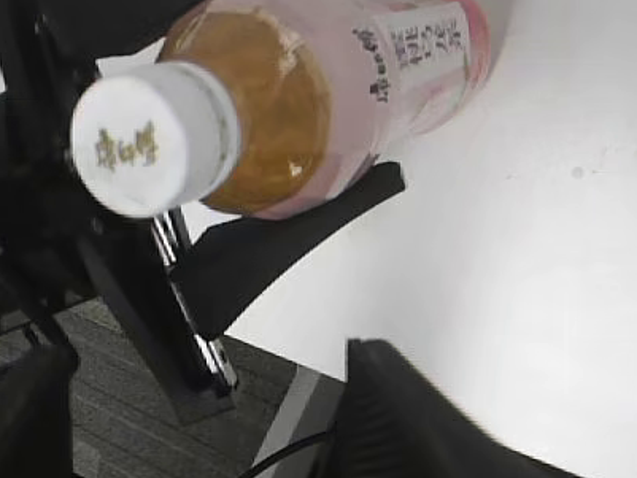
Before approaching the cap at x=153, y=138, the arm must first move 10 mm to the left and 26 mm up.
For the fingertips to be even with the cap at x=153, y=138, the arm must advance 56 mm.
